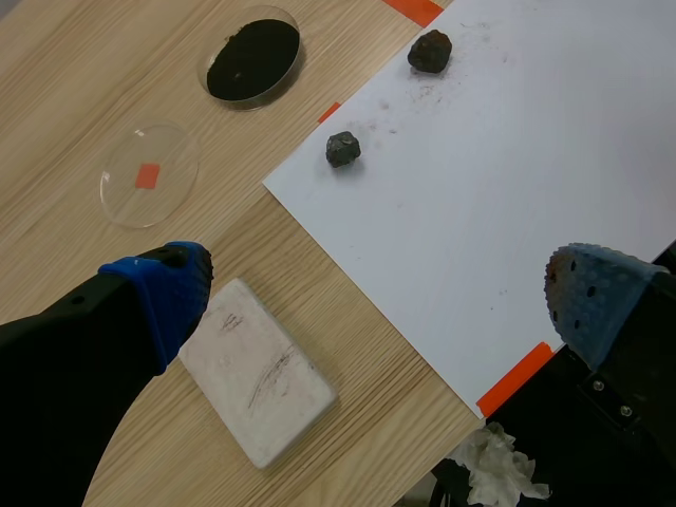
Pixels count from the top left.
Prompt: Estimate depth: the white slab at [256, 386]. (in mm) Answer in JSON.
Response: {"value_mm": 245}

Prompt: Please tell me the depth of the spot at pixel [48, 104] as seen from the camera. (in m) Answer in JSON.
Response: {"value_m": 0.390}

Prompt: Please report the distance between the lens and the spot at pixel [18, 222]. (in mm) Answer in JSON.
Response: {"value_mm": 357}

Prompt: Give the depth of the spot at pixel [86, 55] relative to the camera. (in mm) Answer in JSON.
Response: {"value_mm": 394}

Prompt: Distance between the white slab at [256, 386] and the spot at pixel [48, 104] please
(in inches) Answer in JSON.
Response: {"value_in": 13.8}

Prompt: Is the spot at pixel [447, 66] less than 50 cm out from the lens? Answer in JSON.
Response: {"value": true}

